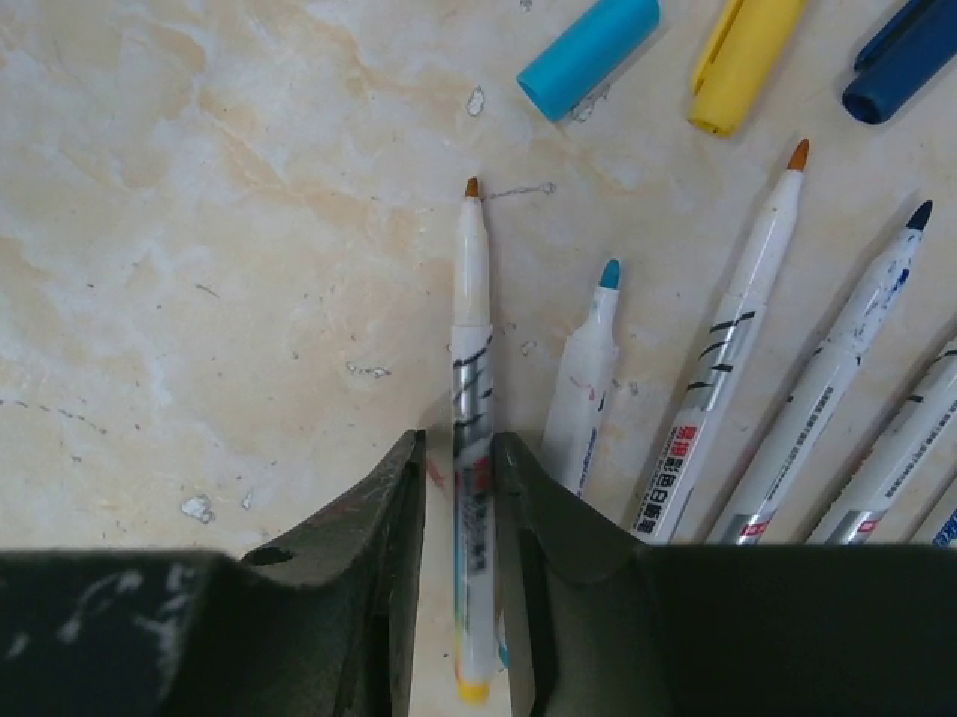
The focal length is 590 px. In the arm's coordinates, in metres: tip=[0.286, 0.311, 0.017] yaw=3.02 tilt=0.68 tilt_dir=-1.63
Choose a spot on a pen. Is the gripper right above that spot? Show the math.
Pen: at (829, 374)
Spot straight below the gripper: (463, 442)
Offset right in the image ≈ 0.085 m
Offset up in the image ≈ 0.021 m
Image right, in the arm's axes = (cos(yaw), sin(yaw)) = (cos(3.02), sin(3.02)) = (-0.993, 0.121)
Image up, in the arm's axes = (-sin(yaw), cos(yaw)) = (-0.121, -0.993)
Move = offset right * image right + offset up * image up = 0.085 * (-0.993, 0.121) + 0.021 * (-0.121, -0.993) = (-0.087, -0.011) m
New position = tip + move = (0.286, 0.311) + (-0.087, -0.011) = (0.199, 0.300) m
Distance to move = sqrt((-0.087)^2 + (-0.011)^2) = 0.088 m
Lined up (within 0.02 m)? 0.088 >= 0.02, so no
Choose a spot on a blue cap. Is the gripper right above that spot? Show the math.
Blue cap: at (915, 44)
Spot straight below the gripper: (463, 442)
Offset right in the image ≈ 0.091 m
Offset up in the image ≈ 0.091 m
Image right, in the arm's axes = (cos(yaw), sin(yaw)) = (cos(3.02), sin(3.02)) = (-0.993, 0.121)
Image up, in the arm's axes = (-sin(yaw), cos(yaw)) = (-0.121, -0.993)
Move = offset right * image right + offset up * image up = 0.091 * (-0.993, 0.121) + 0.091 * (-0.121, -0.993) = (-0.101, -0.079) m
New position = tip + move = (0.286, 0.311) + (-0.101, -0.079) = (0.185, 0.232) m
Distance to move = sqrt((-0.101)^2 + (-0.079)^2) = 0.128 m
Lined up (within 0.02 m)? 0.128 >= 0.02, so no
